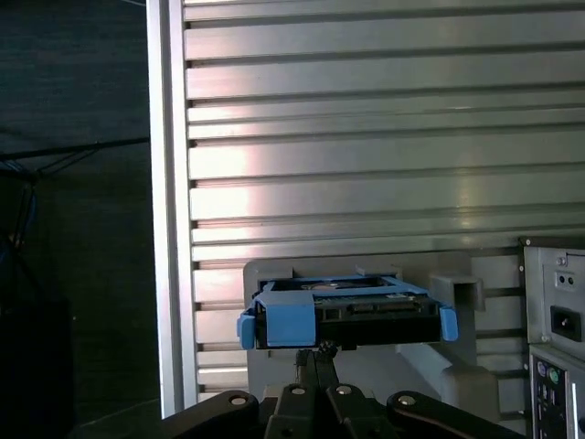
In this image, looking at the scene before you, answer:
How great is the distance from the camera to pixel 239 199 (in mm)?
353

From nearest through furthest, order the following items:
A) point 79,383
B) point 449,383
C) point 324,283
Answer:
point 449,383 → point 324,283 → point 79,383

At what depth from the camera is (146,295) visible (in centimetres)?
115.8

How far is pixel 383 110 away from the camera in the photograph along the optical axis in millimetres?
353

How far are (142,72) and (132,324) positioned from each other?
0.828 meters

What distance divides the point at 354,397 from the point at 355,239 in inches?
9.85

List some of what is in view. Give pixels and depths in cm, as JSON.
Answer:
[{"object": "floor", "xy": [74, 275], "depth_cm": 116.9}, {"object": "blue rail", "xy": [291, 320], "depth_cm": 19.2}]

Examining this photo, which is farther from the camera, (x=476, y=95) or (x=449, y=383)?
(x=476, y=95)

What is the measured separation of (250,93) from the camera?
0.355m

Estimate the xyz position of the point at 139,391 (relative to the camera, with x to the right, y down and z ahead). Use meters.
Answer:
(-0.491, 0.539, 1.148)

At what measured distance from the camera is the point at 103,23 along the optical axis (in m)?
1.208

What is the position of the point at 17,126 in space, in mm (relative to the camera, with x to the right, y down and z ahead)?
(-927, -327, 1205)

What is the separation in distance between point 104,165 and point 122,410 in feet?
2.606

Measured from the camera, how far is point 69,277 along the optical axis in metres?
1.169

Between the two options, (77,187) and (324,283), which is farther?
(77,187)

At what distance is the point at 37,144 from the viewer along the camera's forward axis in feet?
3.949

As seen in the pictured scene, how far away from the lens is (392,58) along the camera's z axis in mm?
354

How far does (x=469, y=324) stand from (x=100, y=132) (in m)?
1.243
